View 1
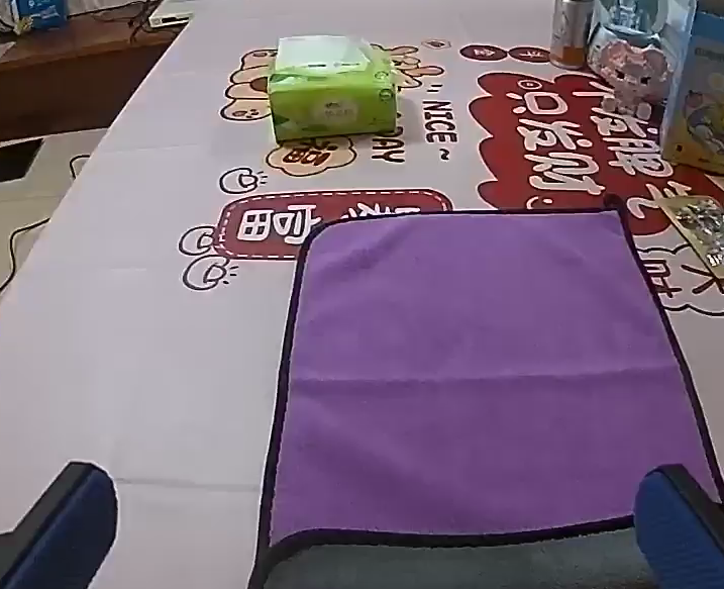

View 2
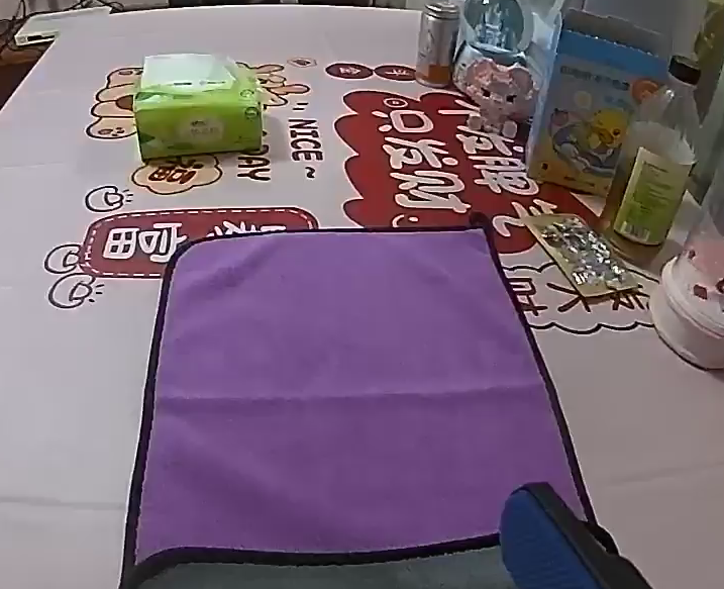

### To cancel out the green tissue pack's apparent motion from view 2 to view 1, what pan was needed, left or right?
right

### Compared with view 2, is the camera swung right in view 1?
no

